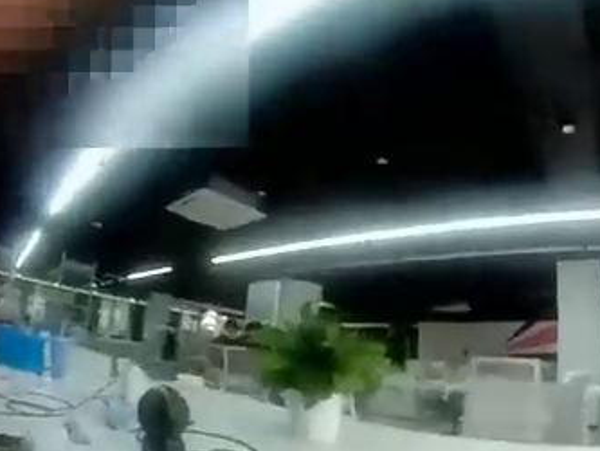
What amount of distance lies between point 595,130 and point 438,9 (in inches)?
60.72

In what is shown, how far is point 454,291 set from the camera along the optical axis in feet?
14.987

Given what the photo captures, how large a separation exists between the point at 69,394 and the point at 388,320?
14.510 ft

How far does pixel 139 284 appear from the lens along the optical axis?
17.956 feet

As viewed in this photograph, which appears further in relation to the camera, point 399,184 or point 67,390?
point 399,184

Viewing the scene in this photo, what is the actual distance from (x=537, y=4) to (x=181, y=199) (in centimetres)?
370.5

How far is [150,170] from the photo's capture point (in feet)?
12.730

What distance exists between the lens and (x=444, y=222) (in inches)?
148.93

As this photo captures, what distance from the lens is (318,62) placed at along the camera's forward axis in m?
2.368

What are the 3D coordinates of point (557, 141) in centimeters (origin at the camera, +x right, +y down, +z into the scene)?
(191.9, -74.0, 242.0)

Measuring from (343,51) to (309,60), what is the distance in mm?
242

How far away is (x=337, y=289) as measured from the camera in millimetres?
5260

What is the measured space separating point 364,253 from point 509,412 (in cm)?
365.5

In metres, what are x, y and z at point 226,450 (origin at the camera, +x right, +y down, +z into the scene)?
(-0.173, 0.446, 0.679)

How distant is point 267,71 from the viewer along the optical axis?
98.40 inches

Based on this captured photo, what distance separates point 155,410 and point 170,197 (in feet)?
13.196

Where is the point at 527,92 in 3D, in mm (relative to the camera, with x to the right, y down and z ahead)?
(1437, -959, 2123)

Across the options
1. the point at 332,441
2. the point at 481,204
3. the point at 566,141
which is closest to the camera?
the point at 332,441

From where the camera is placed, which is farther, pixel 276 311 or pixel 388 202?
pixel 276 311

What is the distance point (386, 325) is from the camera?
477.5 cm

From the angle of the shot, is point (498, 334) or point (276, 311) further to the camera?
point (276, 311)

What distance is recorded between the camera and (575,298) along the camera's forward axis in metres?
3.608

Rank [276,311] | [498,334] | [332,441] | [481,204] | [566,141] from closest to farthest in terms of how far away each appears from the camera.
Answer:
[332,441] < [566,141] < [481,204] < [498,334] < [276,311]
